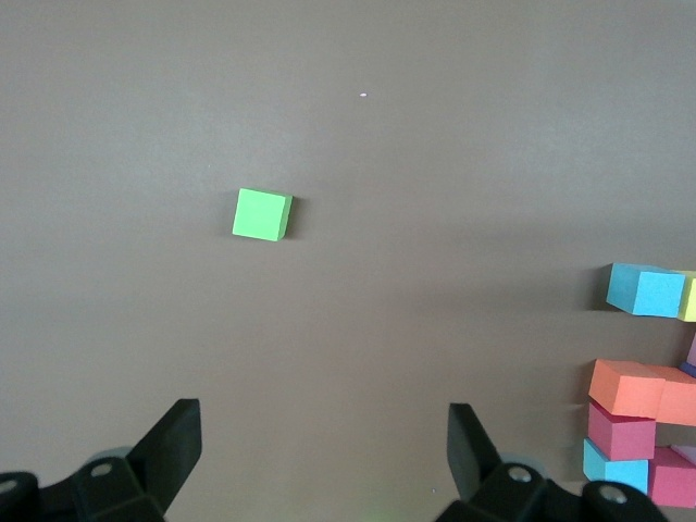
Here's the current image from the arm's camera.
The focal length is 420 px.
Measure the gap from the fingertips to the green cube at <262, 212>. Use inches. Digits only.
16.1
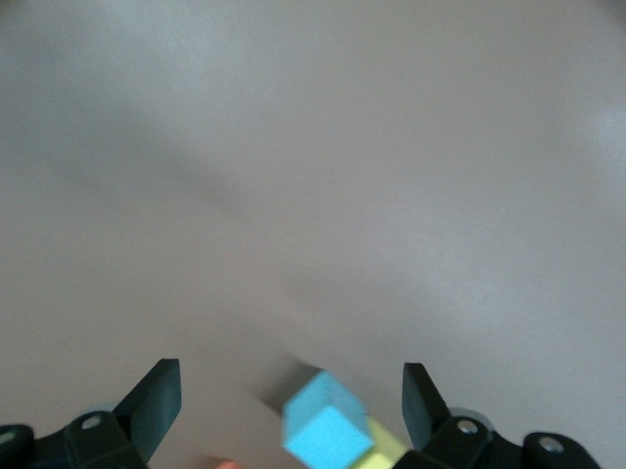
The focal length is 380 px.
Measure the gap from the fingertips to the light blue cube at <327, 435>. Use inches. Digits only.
8.6
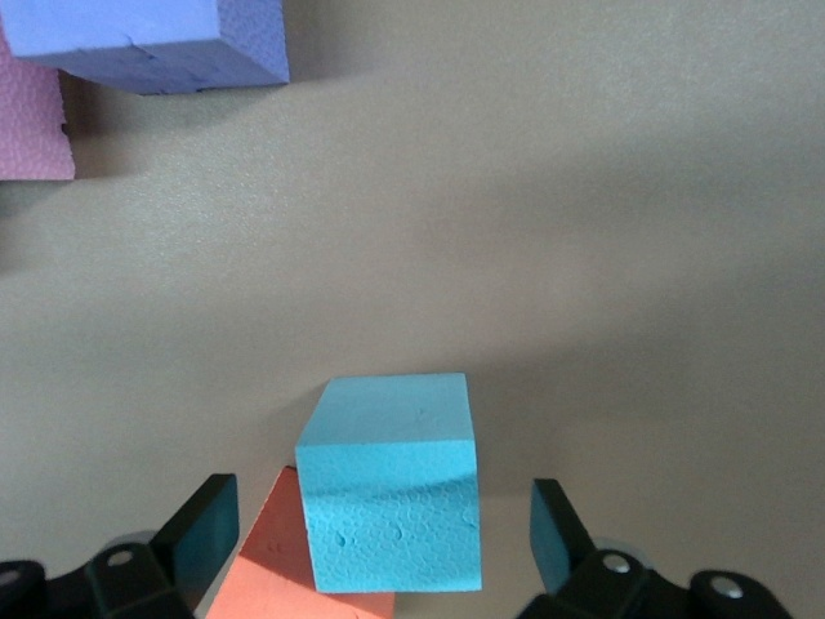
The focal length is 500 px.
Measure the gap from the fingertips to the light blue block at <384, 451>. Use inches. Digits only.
0.7
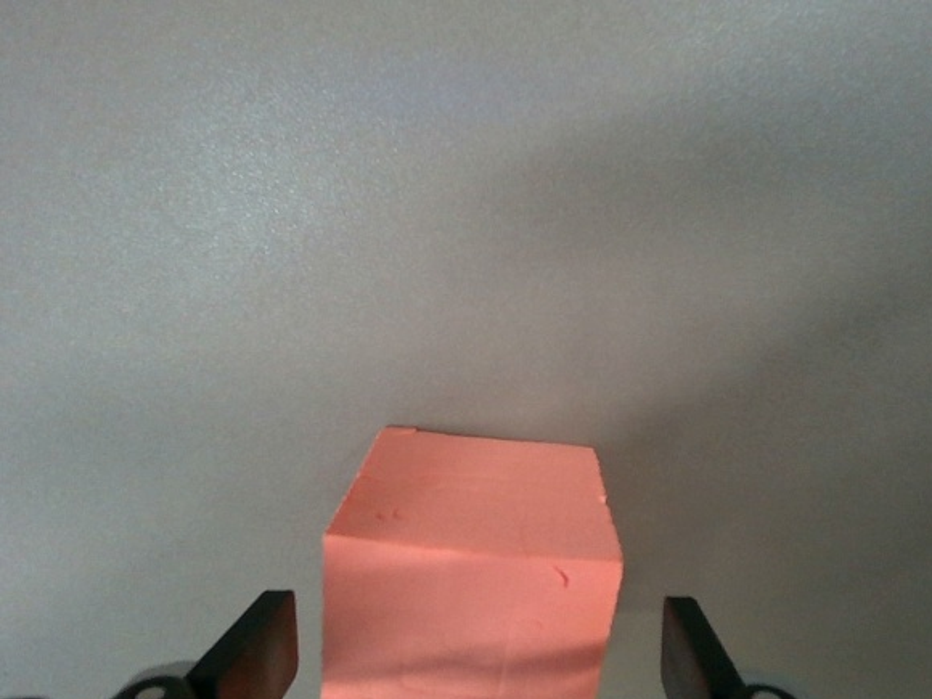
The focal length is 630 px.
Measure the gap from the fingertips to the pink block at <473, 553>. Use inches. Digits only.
2.0
